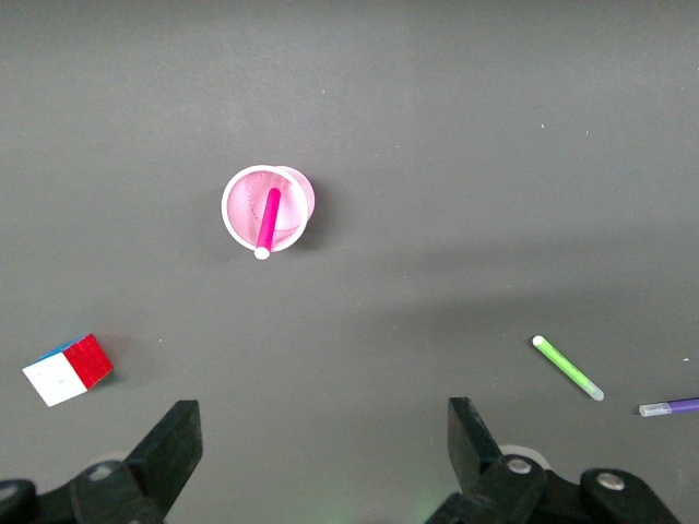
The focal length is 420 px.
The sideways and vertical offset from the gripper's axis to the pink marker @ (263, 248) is eight centimetres to the left and six centimetres up.
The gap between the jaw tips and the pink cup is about thirty-seven centimetres.
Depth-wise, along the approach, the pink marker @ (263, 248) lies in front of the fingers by twenty-seven centimetres.
